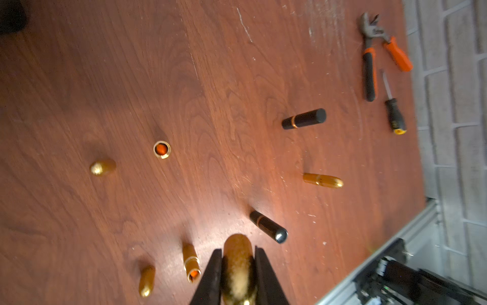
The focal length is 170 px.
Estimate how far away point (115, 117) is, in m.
0.222
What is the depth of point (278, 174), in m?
0.321
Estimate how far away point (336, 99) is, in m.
0.374
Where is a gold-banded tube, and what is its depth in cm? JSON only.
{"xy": [323, 180], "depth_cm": 30.0}
